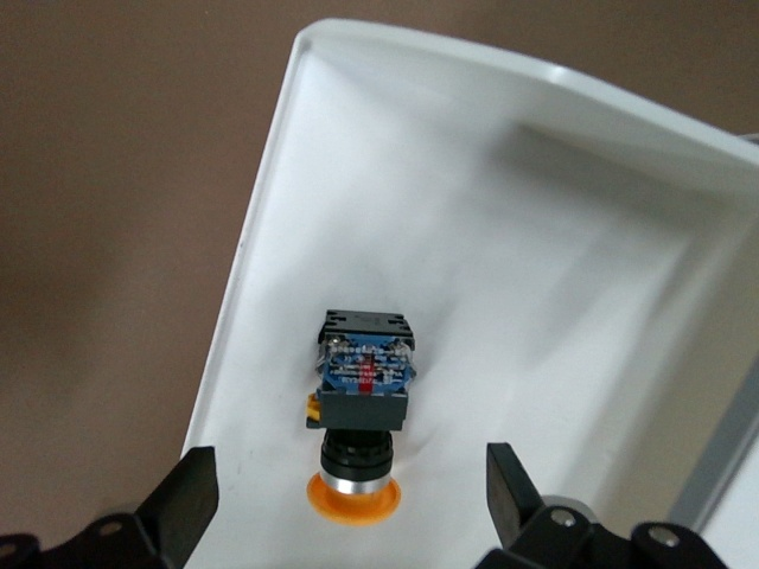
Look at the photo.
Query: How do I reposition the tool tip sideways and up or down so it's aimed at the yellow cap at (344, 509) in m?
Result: left by 0.005; down by 0.038
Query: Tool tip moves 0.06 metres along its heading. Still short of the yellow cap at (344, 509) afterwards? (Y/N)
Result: N
